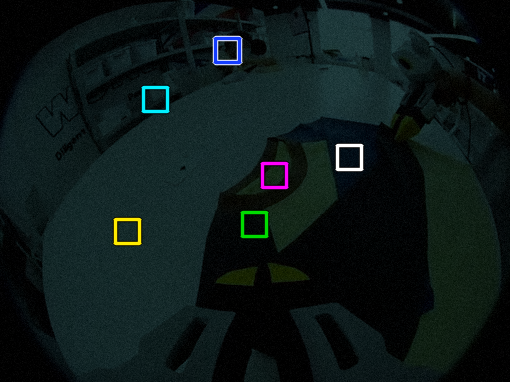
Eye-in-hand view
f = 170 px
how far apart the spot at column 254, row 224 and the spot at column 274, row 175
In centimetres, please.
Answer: approx. 6.8 centimeters
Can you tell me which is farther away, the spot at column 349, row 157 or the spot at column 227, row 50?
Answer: the spot at column 227, row 50
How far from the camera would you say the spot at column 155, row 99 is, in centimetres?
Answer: approx. 152.7 centimeters
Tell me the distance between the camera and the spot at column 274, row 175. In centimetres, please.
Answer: approx. 19.5 centimeters
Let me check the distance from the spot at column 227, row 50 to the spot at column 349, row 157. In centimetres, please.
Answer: approx. 158.3 centimeters
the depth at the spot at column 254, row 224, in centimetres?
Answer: approx. 15.5 centimeters
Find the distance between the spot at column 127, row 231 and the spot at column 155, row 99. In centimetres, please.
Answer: approx. 209.1 centimeters
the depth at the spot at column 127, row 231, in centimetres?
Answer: approx. 17.4 centimeters
